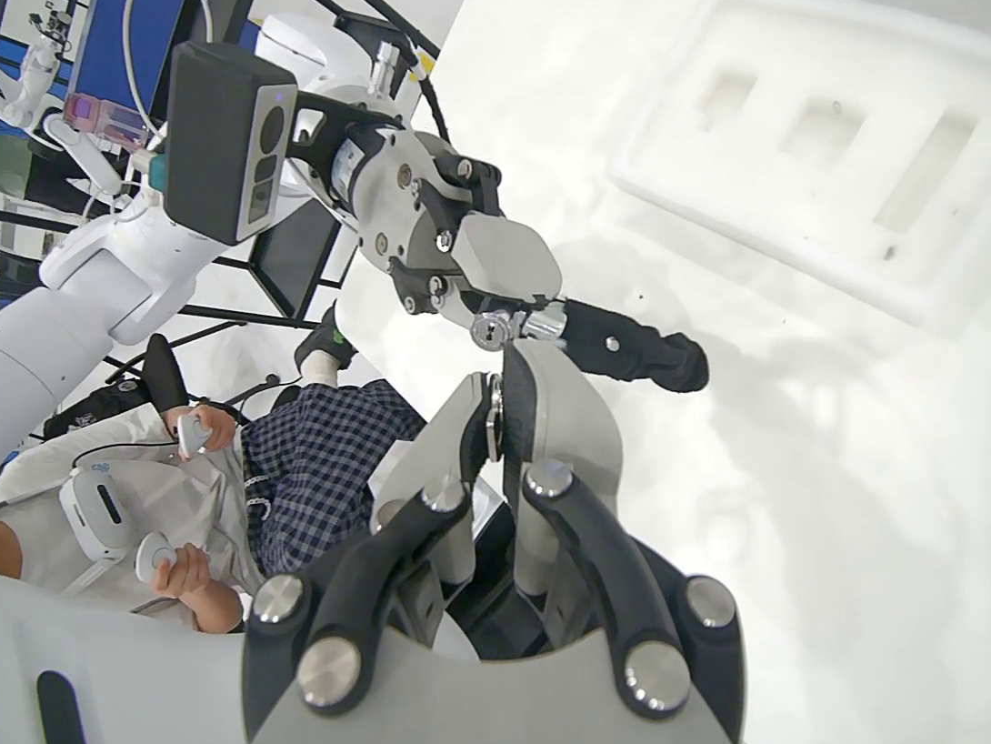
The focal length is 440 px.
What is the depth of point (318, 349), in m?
0.869
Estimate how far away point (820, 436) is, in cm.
36.3
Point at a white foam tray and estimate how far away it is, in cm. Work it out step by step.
Position in the image: (864, 145)
Endpoints: (783, 260), (899, 10)
Size in the image = √((899 - 783)² + (260 - 10)²) = 276 px
Real size ≈ 21.3 cm
Depth = focal length · real size / size in the image = 440 · 21.3 / 276 = 34.0 cm
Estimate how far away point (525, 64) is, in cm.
55.0
